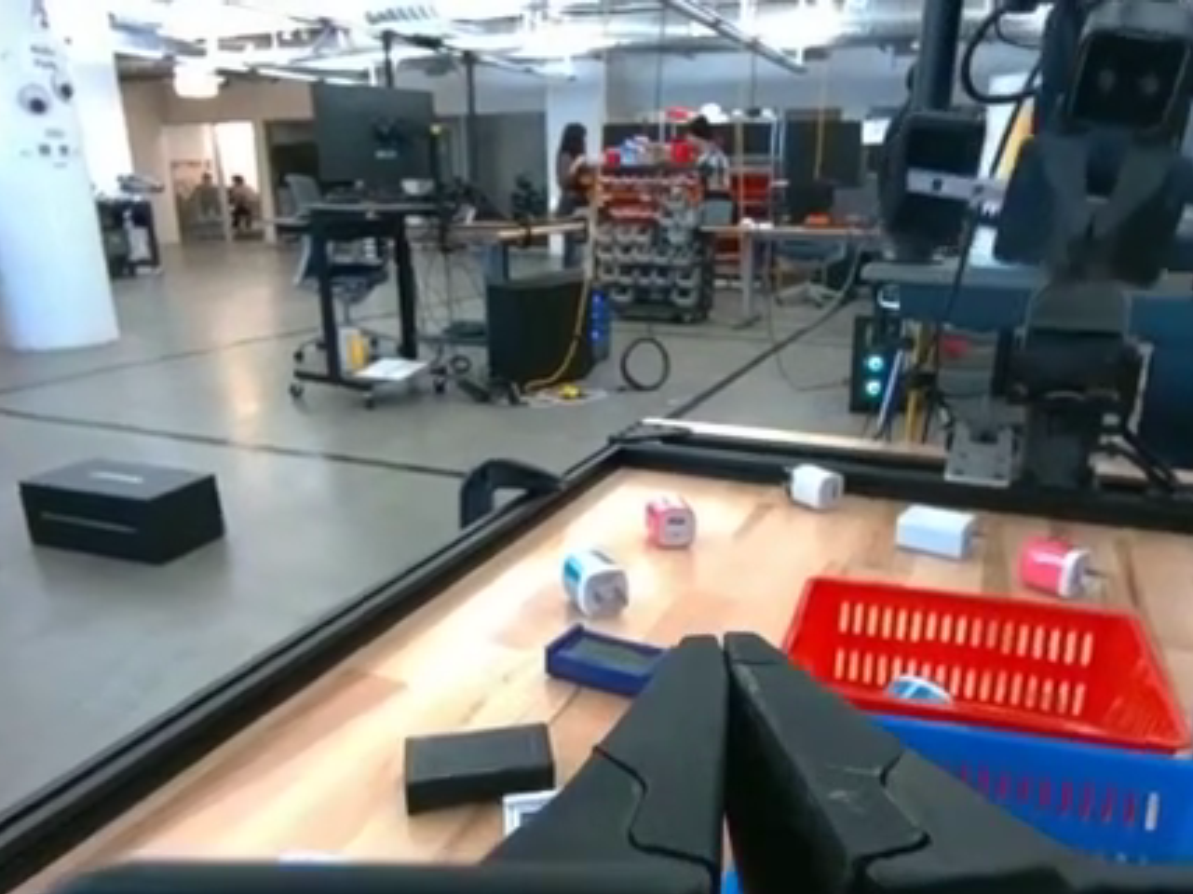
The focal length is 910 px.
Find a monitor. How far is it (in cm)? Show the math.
Position in the image: (372, 121)
Edge pixels: (317, 138), (431, 138)
Size in the image = 431 − 317 = 114 px
Real size ≈ 46.5 cm
Distance from the camera = focal length × real size ÷ size in the image = 910 × 46.5 ÷ 114 = 371.2 cm
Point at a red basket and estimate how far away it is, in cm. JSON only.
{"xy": [1051, 671], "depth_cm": 43.3}
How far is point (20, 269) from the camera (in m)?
4.626
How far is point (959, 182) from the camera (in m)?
0.443
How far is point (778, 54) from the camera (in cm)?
470.0
